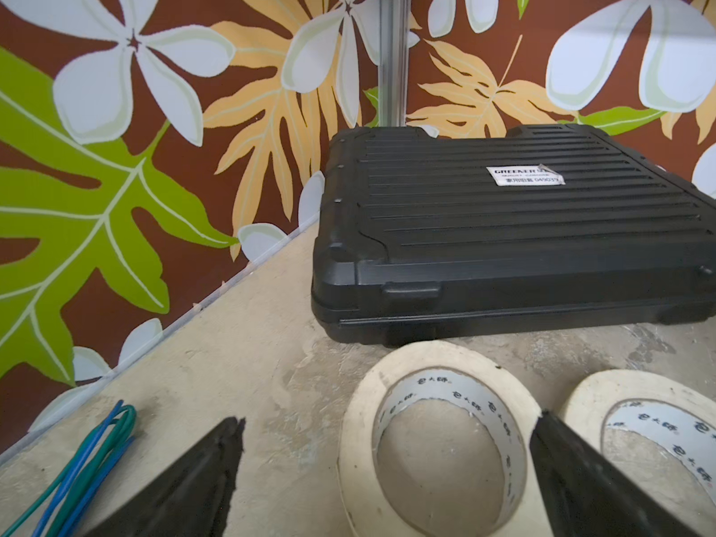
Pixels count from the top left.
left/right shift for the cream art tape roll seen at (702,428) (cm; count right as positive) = 17.4
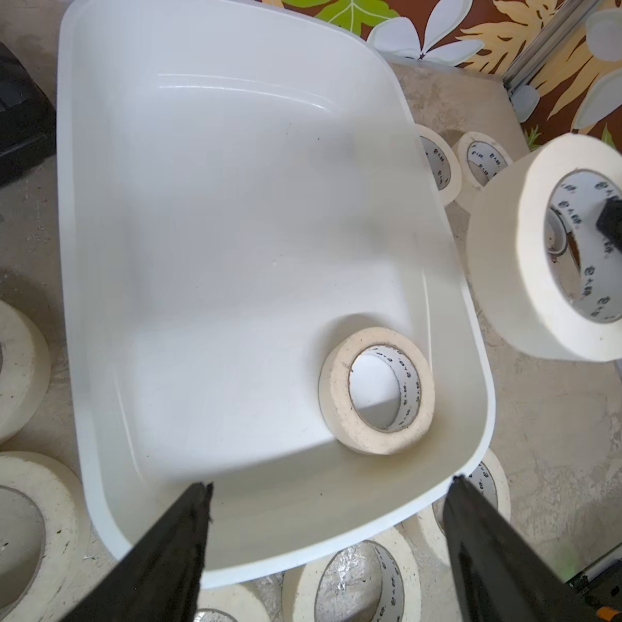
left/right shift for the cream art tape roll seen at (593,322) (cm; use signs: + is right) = 13.9
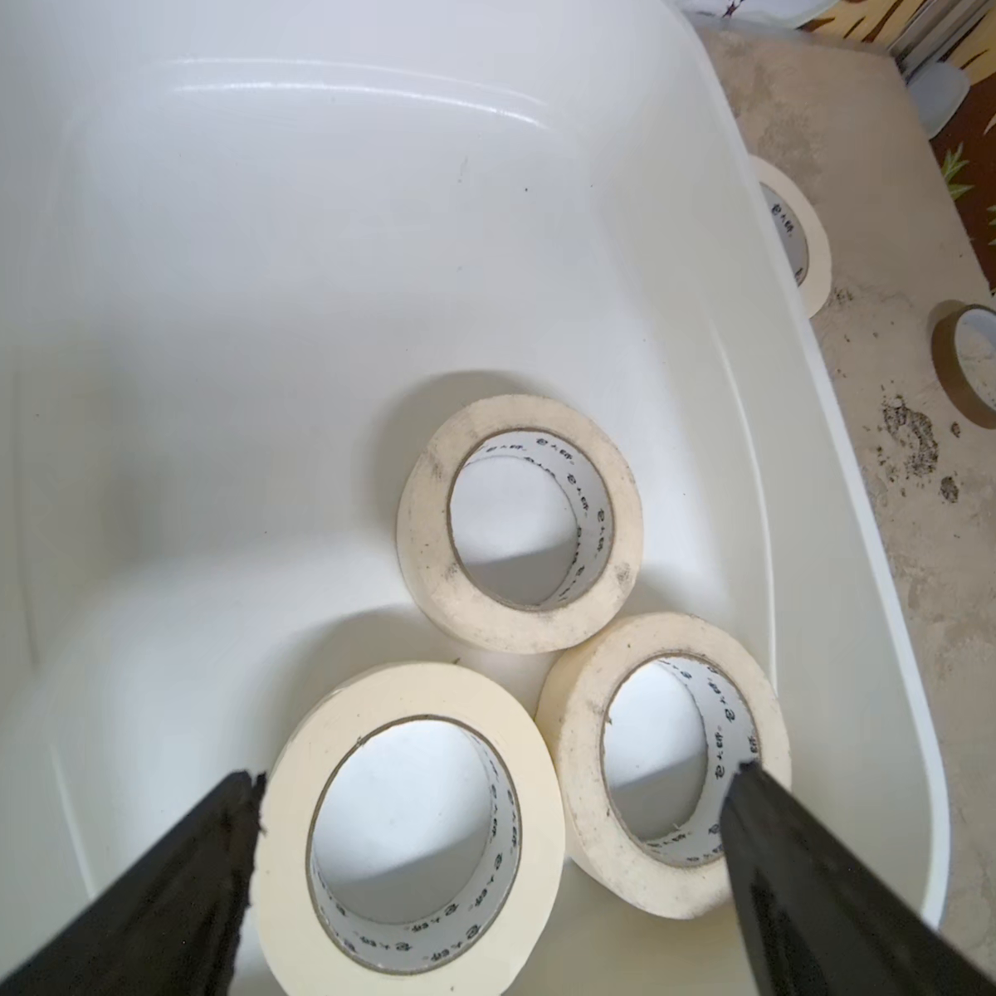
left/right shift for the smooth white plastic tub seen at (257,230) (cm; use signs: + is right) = -12.4
